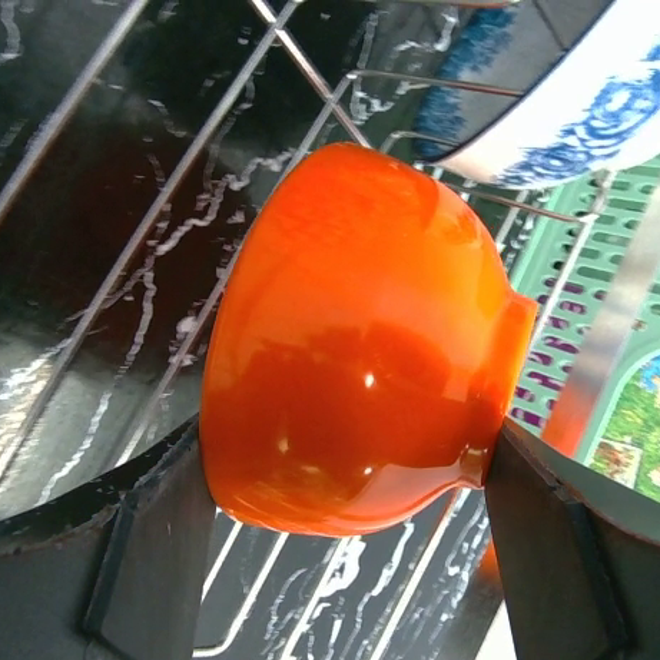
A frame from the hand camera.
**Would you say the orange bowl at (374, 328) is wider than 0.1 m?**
No

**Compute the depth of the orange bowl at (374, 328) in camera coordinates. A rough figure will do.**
11 cm

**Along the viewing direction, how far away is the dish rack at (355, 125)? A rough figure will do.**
23 cm

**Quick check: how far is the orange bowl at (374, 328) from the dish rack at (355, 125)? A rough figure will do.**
14 cm

